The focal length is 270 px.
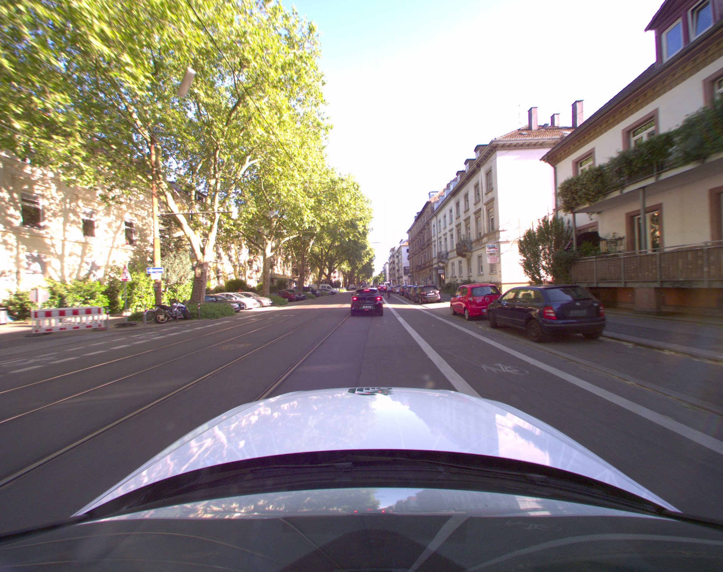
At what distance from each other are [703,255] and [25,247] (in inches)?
1257

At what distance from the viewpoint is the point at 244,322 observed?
12.7 metres

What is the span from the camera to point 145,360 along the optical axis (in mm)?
6167

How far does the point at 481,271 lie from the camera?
2635 centimetres

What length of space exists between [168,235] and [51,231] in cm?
693

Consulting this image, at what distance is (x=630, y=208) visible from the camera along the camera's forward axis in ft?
35.4

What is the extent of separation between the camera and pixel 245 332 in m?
9.64

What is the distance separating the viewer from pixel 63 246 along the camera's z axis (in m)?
19.0

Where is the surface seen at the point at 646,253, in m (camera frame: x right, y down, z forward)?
(10.74, -1.17, 10.38)

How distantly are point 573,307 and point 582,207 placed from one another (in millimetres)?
7310

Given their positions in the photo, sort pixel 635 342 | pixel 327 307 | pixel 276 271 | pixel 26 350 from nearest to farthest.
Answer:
pixel 635 342 → pixel 26 350 → pixel 327 307 → pixel 276 271

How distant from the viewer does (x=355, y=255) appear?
54.9 metres

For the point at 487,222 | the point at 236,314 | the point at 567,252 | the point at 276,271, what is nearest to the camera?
the point at 567,252

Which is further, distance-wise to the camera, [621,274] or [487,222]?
[487,222]

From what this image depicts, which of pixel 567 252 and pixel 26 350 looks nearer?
pixel 26 350

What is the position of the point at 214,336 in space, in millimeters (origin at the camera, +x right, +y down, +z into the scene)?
(-5105, 1720, 9086)

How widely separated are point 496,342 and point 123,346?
425 inches

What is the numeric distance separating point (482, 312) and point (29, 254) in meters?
27.3

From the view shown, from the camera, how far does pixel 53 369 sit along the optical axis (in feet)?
18.9

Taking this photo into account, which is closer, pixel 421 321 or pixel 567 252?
pixel 421 321

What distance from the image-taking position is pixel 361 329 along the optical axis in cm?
935

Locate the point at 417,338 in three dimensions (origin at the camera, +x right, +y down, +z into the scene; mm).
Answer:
(1476, 1529, 7753)

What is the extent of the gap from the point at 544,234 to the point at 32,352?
68.1 ft
